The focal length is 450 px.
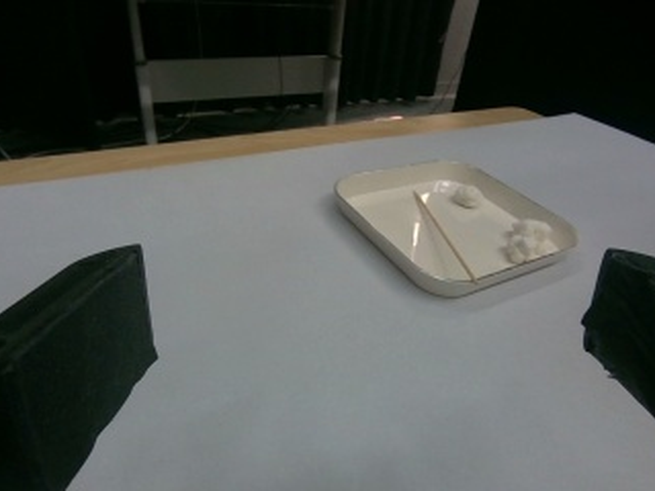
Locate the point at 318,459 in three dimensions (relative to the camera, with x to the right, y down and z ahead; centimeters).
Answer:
(-0.4, 9.2, 19.1)

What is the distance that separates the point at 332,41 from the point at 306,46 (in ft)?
0.659

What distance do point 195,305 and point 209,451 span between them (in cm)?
9.3

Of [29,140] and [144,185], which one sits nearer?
[144,185]

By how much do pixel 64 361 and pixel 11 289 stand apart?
243mm

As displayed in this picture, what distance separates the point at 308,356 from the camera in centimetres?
23.6

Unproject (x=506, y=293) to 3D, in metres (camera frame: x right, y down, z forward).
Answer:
(0.119, 0.032, 0.296)

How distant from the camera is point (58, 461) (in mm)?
62

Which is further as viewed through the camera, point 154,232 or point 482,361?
point 154,232

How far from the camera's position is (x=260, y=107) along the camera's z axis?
2317 mm

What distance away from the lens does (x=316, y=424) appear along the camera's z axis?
0.205 metres

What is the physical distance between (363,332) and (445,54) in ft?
9.036

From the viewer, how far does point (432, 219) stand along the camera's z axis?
1.186 feet

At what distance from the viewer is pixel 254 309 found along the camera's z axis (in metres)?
0.263

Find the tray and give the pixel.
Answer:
[357, 209]

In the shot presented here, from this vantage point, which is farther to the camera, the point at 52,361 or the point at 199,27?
the point at 199,27

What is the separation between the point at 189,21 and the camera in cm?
165.7

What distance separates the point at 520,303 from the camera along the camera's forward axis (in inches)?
11.35
